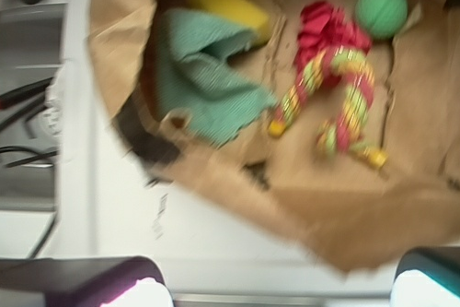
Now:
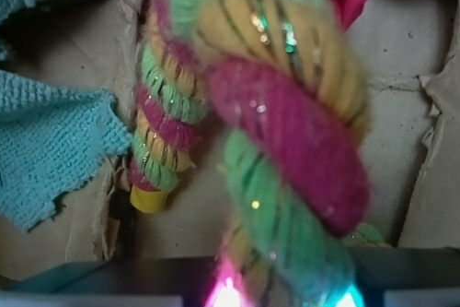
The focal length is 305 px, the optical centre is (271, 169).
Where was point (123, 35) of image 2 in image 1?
[267, 63]
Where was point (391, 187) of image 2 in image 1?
[376, 124]
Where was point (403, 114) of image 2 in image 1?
[378, 93]
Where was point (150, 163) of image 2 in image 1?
[287, 110]
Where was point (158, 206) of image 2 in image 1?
[281, 132]
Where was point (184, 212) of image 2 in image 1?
[288, 137]
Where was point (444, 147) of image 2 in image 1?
[397, 106]
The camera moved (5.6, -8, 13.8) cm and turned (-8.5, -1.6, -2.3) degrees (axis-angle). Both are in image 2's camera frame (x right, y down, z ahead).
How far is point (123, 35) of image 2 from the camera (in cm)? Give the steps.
Same point in image 1: (267, 63)
Lens distortion: too large to triangulate
Depth ≈ 9.6 cm
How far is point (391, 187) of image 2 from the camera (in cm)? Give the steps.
Same point in image 1: (376, 124)
Lens distortion: small
Corrected for the turn = (376, 124) rotated by (8.5, 1.6, 2.3) degrees = (392, 80)
Shift in y = 80 - 187 = -107 px
Pixels from centre = 80 - 169 = -89 px
Depth = (focal length × move down - pixels from centre × move ahead) / shift = (305 × (-8) - (-89) × 13.8) / (-107) = (-2440 - (-1228.2)) / (-107) = -1211.8 / (-107) = 11.3 cm
